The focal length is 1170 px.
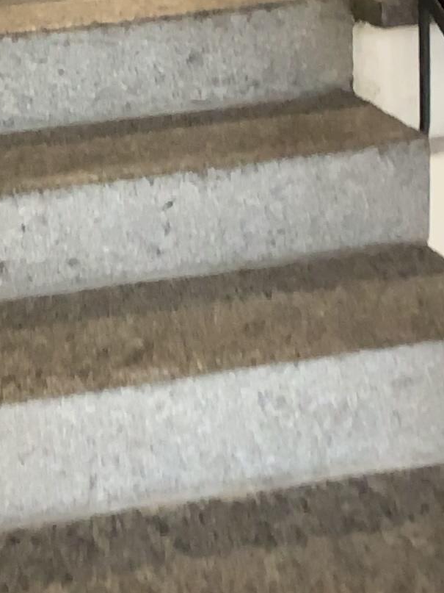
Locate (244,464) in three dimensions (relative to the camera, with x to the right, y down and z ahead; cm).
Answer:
(2, 20, 139)

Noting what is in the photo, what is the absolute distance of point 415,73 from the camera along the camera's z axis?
1859 mm

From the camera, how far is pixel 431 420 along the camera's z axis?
1.45 meters

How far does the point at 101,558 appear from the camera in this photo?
1.30m

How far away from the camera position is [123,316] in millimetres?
1510

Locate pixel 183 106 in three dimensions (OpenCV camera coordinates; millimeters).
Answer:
(-59, -299, 1825)

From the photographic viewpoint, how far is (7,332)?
1.48m

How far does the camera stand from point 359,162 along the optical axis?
163 cm

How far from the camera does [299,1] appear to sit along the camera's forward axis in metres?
1.90

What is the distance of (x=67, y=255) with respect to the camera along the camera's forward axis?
5.17 ft

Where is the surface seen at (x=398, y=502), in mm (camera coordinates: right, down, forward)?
(201, 235, 1384)

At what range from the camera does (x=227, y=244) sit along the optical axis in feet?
5.31
